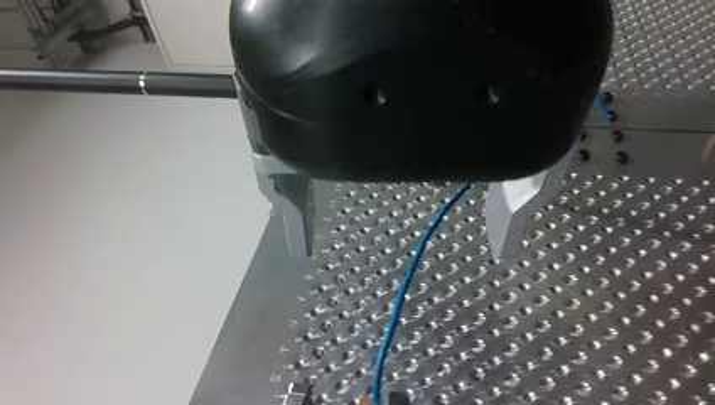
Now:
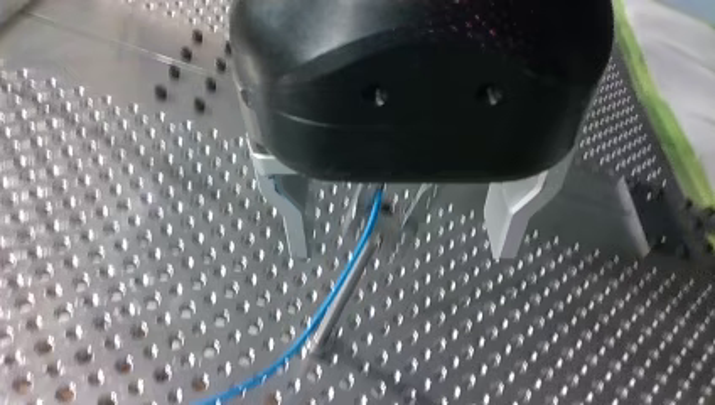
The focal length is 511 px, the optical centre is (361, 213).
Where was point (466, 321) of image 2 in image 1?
out of view
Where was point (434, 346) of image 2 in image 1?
out of view
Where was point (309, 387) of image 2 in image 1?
out of view
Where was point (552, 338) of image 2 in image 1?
out of view
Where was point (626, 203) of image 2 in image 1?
out of view
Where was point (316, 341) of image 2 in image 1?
out of view
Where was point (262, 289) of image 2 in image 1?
out of view
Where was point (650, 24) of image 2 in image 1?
out of view
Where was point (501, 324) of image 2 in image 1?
out of view
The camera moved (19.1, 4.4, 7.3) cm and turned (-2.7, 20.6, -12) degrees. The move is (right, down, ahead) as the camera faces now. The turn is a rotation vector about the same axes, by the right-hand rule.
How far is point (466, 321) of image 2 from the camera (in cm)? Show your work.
Same point in image 1: out of view, so can't triangulate
Depth by eye ≈ 36.0 cm
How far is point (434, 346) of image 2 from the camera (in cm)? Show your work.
Same point in image 1: out of view, so can't triangulate
Depth by eye ≈ 33.9 cm
